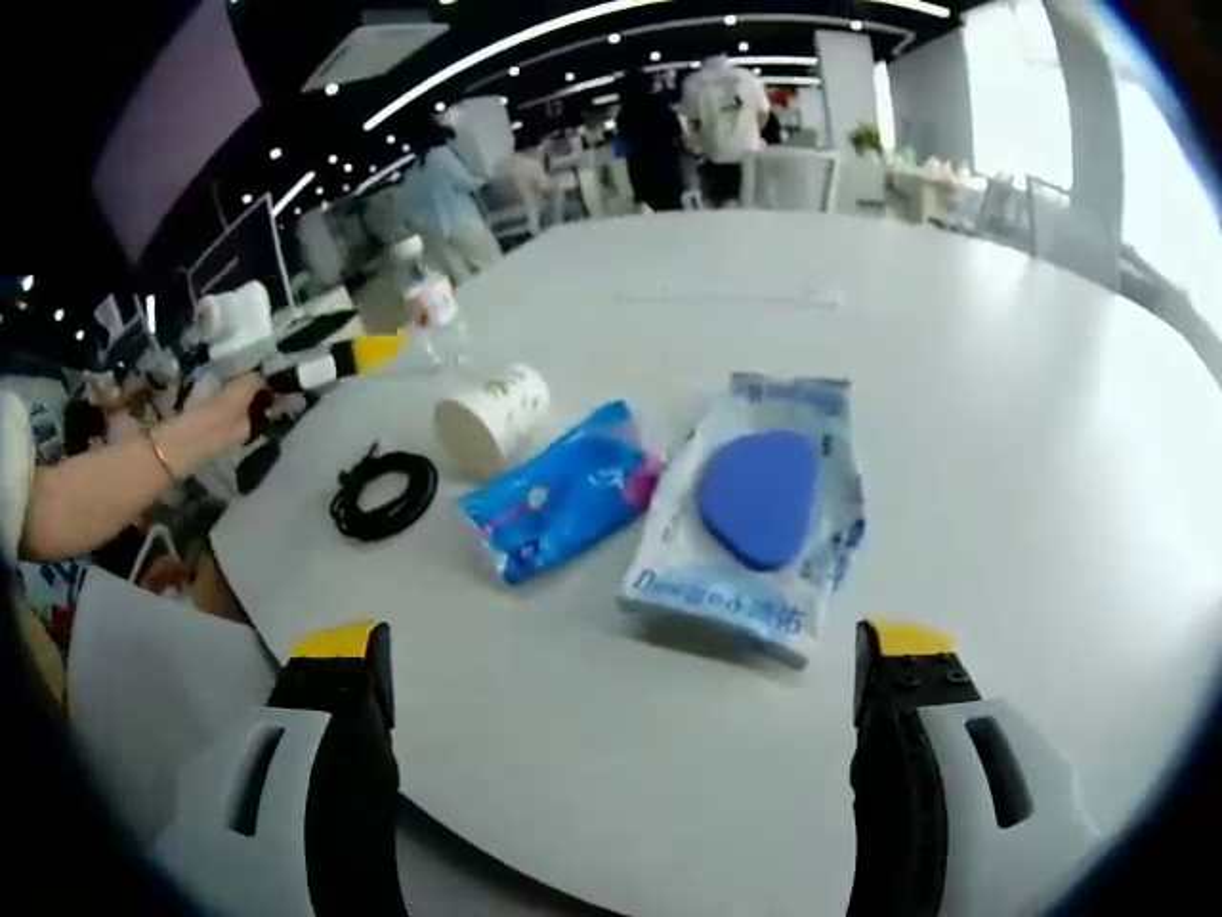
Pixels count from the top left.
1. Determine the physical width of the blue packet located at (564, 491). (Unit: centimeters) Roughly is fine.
~7 centimeters
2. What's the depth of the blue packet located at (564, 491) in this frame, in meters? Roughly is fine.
~0.25 meters
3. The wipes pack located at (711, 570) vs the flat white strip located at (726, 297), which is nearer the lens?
the wipes pack
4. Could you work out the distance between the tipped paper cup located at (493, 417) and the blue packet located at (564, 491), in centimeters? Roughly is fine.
~8 centimeters
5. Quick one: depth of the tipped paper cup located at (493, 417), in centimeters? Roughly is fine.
~28 centimeters
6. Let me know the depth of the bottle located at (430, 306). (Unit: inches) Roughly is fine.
~17 inches
